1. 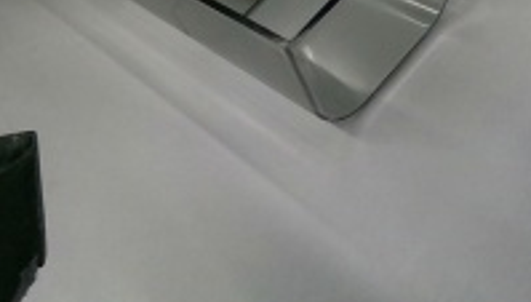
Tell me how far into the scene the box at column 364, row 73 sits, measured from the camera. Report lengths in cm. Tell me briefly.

Maybe 16.1 cm.

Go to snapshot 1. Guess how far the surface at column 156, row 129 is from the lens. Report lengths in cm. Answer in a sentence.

Its depth is about 19.4 cm.

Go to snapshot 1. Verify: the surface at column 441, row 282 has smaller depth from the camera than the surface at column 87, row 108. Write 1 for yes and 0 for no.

1

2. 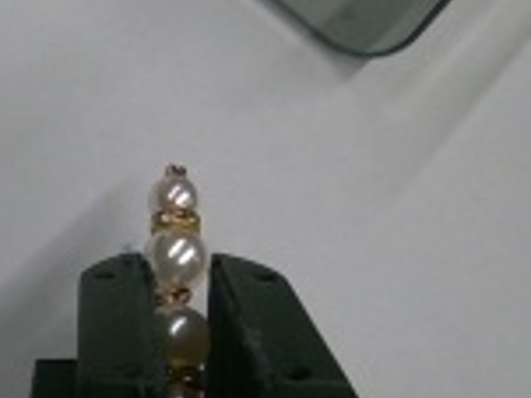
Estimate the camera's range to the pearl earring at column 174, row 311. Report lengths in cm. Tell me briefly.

Maybe 9.8 cm.

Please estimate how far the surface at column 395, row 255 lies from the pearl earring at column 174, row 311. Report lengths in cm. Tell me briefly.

7.6 cm

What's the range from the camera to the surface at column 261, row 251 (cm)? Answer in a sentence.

The camera is 15.1 cm from the surface at column 261, row 251.

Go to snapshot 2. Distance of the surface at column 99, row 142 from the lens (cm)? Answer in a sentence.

The camera is 14.9 cm from the surface at column 99, row 142.

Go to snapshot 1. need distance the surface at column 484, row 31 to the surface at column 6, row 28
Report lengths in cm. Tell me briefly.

Roughly 19.8 cm.

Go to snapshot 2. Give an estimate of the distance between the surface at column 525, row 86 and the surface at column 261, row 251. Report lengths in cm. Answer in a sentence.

That's roughly 9.2 cm.

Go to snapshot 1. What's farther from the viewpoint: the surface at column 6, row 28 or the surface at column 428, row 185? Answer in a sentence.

I think the surface at column 6, row 28.

